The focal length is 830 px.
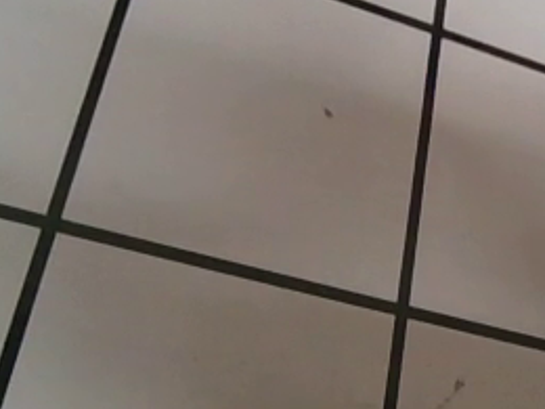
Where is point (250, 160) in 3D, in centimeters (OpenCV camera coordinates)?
(-0.6, -1.3, 24.5)

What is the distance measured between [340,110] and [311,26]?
0.03 meters

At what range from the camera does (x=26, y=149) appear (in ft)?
0.76

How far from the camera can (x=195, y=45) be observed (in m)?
0.25

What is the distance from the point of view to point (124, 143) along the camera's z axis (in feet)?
0.78

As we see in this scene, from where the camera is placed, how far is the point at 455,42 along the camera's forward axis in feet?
0.92

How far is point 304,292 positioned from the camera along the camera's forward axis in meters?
0.23

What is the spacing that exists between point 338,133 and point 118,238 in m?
0.07

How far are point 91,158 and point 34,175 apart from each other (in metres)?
0.01

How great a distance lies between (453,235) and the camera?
0.25 metres

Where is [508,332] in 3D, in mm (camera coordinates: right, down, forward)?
(72, 39, 246)

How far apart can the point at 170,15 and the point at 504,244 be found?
0.409ft

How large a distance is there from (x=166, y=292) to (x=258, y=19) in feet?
0.30

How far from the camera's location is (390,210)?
251mm

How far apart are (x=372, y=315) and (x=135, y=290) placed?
66mm

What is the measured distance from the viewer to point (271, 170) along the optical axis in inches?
9.69

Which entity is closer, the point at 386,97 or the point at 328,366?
the point at 328,366

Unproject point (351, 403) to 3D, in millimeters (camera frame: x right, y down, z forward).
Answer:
(22, 55, 227)

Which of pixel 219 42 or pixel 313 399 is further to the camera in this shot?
pixel 219 42

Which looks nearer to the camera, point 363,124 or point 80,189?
point 80,189

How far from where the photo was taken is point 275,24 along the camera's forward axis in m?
0.26
